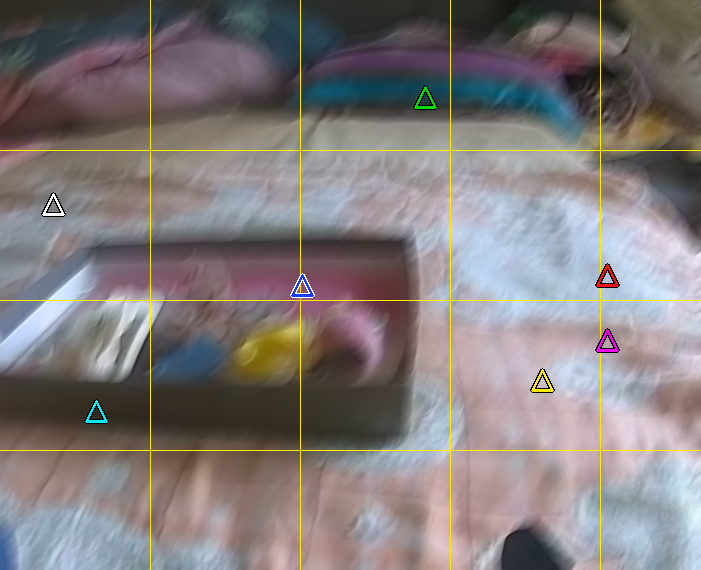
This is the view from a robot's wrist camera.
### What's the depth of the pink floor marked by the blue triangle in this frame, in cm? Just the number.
50.4

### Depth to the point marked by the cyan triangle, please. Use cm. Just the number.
33.3

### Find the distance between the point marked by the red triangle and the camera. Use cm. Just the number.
52.5

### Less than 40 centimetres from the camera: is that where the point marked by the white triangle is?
No

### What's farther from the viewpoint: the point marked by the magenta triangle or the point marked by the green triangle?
point marked by the green triangle

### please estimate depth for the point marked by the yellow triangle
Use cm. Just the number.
37.5

